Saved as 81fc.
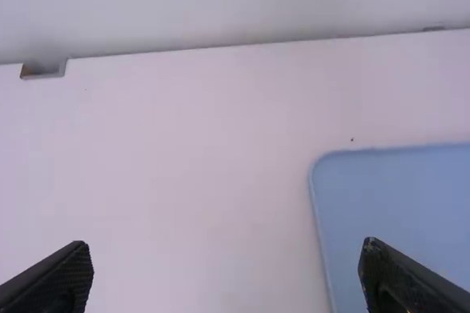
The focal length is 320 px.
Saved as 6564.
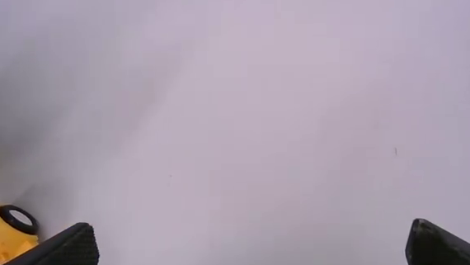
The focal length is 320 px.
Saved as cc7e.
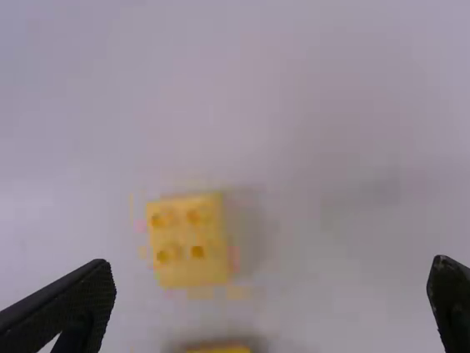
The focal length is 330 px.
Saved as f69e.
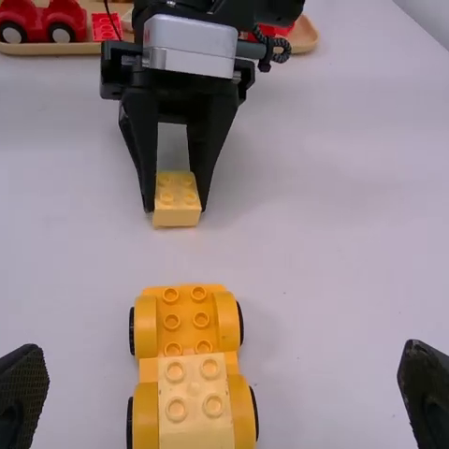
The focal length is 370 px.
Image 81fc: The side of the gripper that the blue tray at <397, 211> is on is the right.
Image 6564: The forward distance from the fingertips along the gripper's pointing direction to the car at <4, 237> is 2.9 in.
